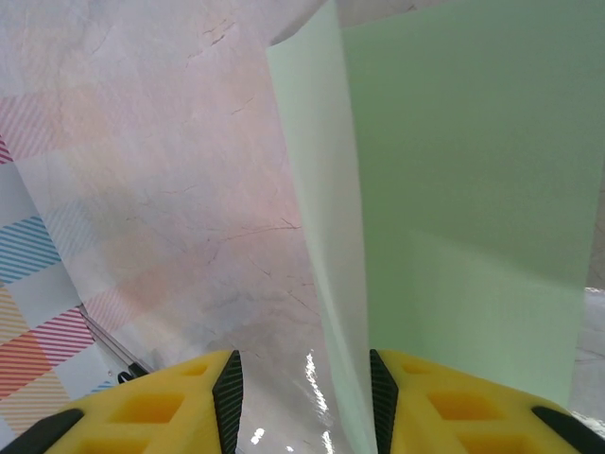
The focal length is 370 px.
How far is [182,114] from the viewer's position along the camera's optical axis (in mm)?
182

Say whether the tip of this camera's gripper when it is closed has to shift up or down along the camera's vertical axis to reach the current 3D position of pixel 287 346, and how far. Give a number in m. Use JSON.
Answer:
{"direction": "down", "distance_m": 0.031}

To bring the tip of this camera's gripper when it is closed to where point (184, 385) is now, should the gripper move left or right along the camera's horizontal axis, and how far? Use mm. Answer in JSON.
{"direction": "left", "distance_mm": 24}

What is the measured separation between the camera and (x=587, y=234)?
0.087m

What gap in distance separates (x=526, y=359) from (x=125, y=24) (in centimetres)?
22.1

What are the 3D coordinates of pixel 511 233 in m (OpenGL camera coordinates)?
(0.057, -0.001, -0.099)

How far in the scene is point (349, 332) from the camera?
0.540ft

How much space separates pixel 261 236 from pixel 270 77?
7.5 cm

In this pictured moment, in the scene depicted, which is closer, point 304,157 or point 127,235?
point 304,157

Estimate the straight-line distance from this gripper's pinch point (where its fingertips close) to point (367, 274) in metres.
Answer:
0.058

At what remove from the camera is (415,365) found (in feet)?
0.260

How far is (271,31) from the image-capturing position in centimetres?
12.5

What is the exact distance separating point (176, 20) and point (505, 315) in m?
0.167

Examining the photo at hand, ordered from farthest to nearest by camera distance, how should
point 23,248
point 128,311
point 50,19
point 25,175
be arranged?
point 23,248
point 25,175
point 128,311
point 50,19

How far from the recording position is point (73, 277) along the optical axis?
561 millimetres

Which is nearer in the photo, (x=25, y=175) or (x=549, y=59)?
(x=549, y=59)

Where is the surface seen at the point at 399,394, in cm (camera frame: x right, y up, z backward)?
(1.9, -3.1, -6.8)

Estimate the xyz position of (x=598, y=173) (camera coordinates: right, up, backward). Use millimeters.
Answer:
(66, 12, -81)

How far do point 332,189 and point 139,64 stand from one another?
5.05 inches

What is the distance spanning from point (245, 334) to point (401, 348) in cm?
11.8

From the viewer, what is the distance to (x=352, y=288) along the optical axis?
5.97 inches

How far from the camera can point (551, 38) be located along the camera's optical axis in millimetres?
77

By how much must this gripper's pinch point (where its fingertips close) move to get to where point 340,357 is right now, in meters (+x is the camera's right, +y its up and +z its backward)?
(0.019, -0.027, -0.084)

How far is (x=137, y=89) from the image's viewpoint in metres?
0.201

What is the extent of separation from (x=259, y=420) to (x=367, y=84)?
0.865 feet

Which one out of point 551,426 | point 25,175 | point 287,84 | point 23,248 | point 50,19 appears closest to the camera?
point 551,426

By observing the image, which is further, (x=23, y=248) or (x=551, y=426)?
(x=23, y=248)
